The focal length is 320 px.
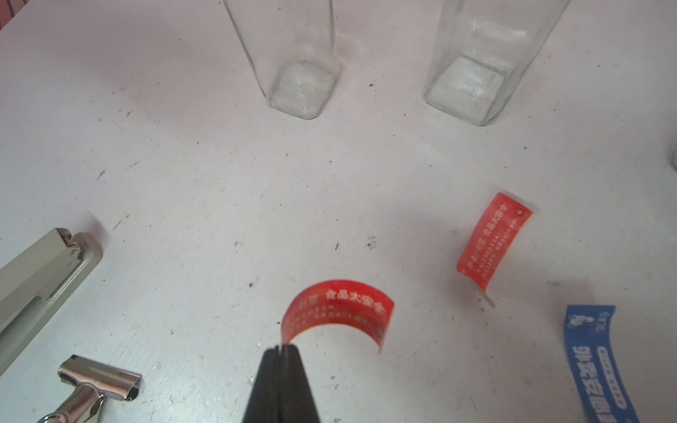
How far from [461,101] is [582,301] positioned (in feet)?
0.46

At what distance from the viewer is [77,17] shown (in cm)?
34.2

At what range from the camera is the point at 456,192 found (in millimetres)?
236

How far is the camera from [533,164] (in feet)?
0.78

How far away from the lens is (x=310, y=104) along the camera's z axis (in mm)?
269

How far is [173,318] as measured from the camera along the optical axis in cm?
22.1

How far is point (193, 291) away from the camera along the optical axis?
0.742ft

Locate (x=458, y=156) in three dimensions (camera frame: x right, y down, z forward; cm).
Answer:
(8.4, -3.8, 24.5)

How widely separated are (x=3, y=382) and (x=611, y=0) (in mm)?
547

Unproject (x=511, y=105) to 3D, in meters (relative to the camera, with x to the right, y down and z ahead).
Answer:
(0.125, -0.075, 0.254)

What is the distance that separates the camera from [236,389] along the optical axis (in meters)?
0.20

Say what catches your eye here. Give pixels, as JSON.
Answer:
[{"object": "curled red label", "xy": [337, 310]}]

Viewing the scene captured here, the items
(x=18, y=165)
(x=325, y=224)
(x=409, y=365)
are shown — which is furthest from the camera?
(x=18, y=165)

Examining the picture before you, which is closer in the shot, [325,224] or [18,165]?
[325,224]

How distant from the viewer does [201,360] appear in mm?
212

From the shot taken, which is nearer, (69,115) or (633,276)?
(633,276)

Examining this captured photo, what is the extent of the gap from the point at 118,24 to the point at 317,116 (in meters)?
0.29

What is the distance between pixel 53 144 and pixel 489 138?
406 mm
